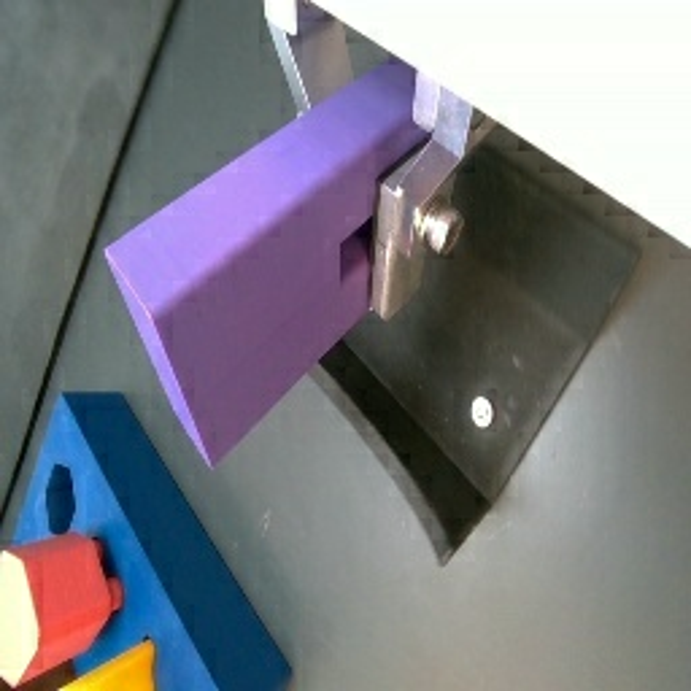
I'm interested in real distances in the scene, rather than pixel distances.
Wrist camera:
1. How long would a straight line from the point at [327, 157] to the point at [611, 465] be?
It's about 0.161m.
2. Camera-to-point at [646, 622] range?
0.174m, roughly.
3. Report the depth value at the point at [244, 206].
I'd estimate 0.105m.
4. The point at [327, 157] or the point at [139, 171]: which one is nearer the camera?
The point at [327, 157], it seems.
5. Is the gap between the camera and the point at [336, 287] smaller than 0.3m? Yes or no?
Yes.
